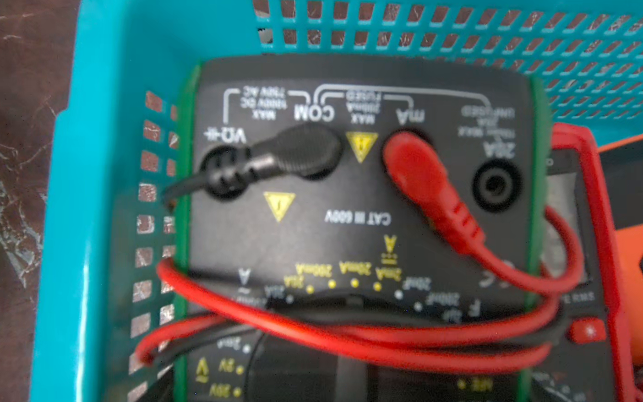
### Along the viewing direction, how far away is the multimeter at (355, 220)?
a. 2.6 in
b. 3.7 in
a

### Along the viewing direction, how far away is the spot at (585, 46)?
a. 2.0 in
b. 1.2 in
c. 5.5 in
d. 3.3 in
c

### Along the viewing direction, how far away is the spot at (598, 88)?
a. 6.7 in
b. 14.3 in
a

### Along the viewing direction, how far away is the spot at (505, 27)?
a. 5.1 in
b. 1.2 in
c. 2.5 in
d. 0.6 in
a

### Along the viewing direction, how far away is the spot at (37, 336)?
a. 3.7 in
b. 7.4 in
a

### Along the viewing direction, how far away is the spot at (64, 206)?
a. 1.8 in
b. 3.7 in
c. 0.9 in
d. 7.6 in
b

